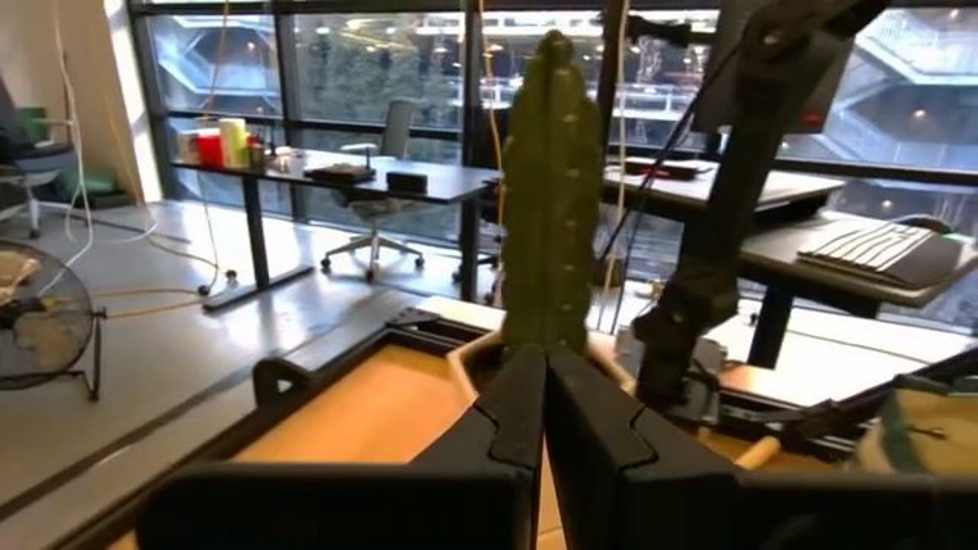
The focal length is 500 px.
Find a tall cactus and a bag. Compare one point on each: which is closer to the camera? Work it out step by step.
Tall cactus: at (552, 155), depth ≈ 30.5 cm
Bag: at (919, 440), depth ≈ 34.2 cm
Compare the depths: 30.5 < 34.2
Closer to the camera: tall cactus
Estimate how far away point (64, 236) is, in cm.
376.3
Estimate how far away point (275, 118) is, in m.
3.851
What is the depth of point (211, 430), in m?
1.790
